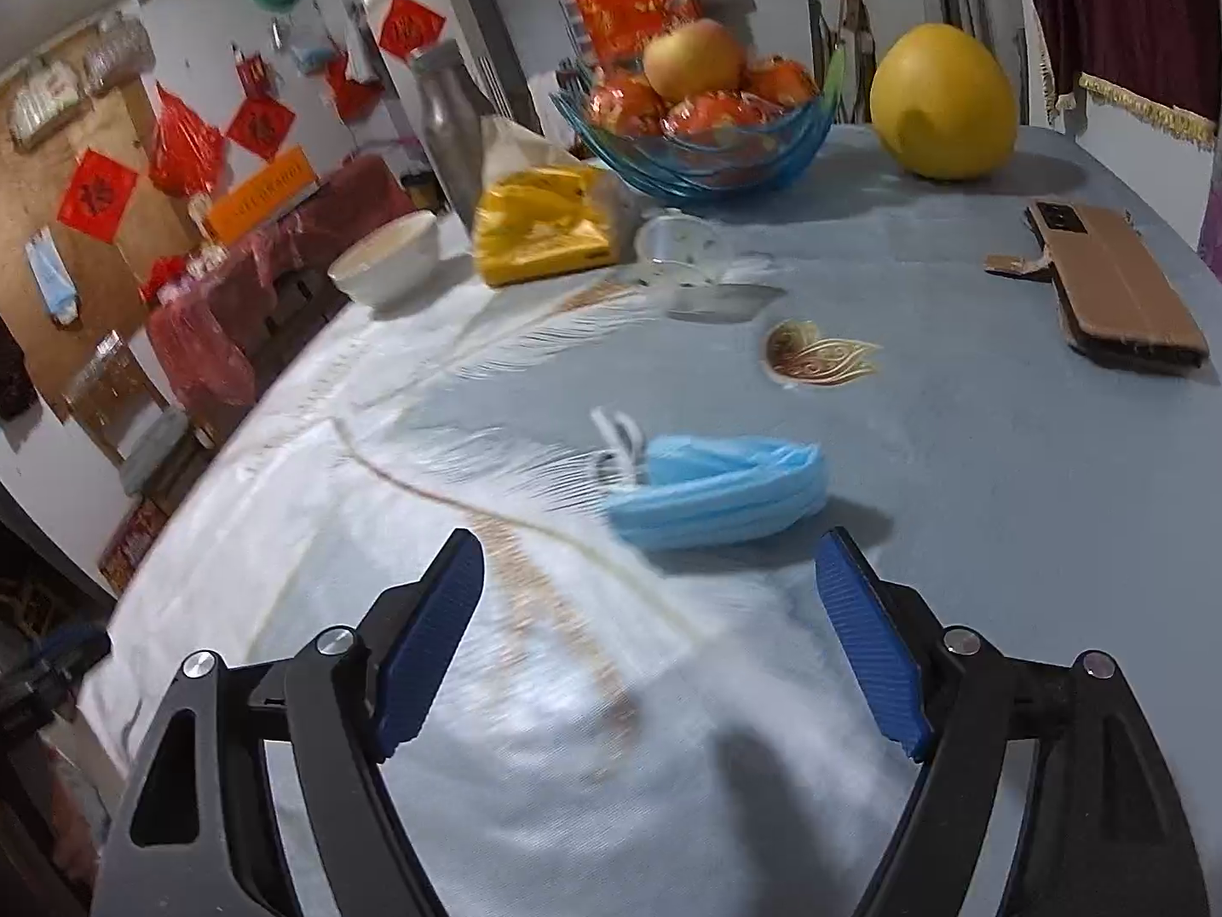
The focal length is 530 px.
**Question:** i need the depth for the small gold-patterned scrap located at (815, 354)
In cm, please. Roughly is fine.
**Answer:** 23

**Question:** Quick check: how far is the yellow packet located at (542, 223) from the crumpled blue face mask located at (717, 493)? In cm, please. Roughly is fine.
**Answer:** 29

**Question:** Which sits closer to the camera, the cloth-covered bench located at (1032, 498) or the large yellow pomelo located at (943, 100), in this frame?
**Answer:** cloth-covered bench

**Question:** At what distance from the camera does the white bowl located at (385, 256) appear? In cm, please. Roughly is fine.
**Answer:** 40

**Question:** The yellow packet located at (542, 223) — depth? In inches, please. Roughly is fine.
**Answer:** 14

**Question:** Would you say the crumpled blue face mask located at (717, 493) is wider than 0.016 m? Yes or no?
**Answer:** yes

